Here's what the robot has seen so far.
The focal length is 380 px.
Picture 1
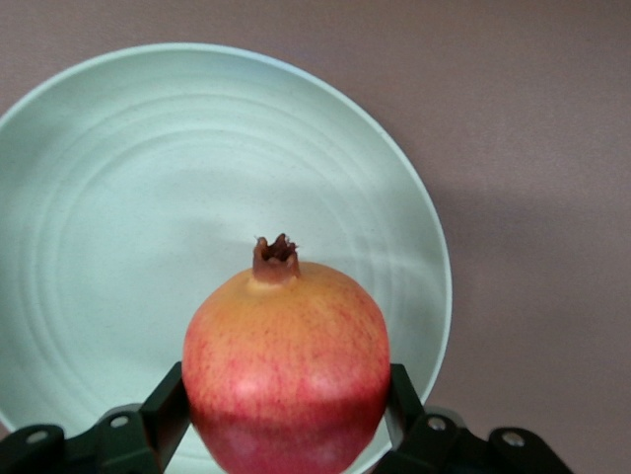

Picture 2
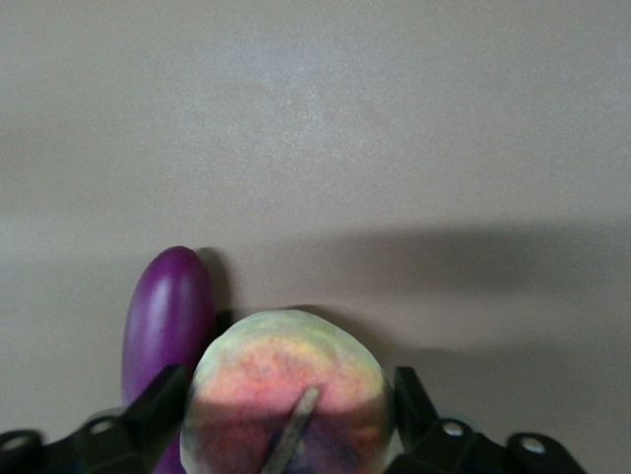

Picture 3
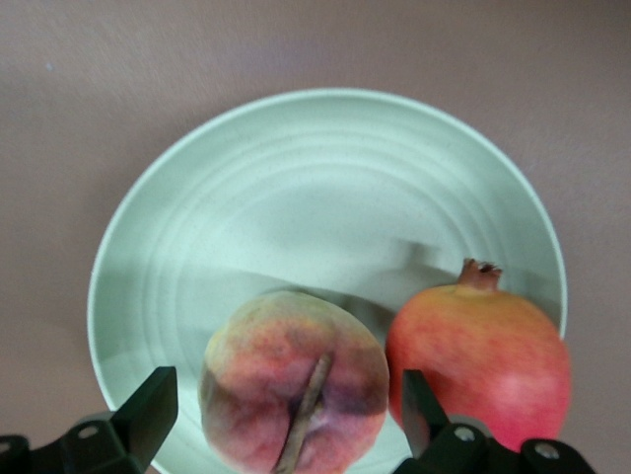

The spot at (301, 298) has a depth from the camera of 17.4 cm.
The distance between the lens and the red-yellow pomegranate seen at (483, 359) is 14.5 cm.
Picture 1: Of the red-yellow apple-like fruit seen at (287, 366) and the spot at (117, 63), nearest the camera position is the red-yellow apple-like fruit seen at (287, 366).
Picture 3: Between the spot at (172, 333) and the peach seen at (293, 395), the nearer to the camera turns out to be the peach seen at (293, 395).
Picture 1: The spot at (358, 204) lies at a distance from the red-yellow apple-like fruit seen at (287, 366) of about 9.4 cm.
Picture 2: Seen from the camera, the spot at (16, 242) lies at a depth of 20.7 cm.
